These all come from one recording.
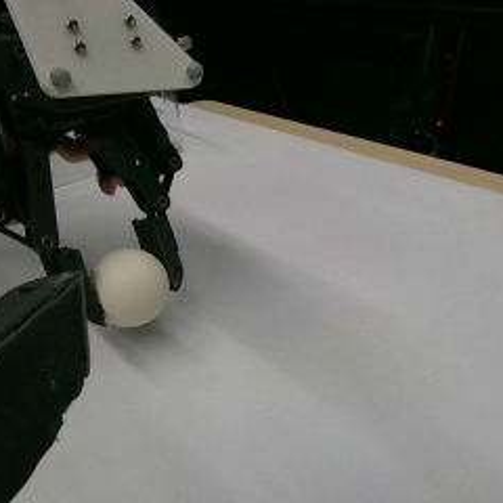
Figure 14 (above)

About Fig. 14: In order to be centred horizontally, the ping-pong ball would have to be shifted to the right.
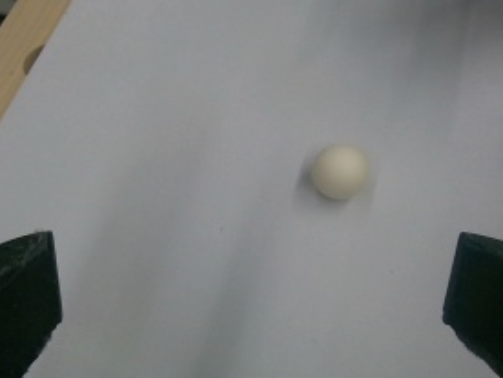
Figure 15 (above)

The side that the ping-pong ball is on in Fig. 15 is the right.
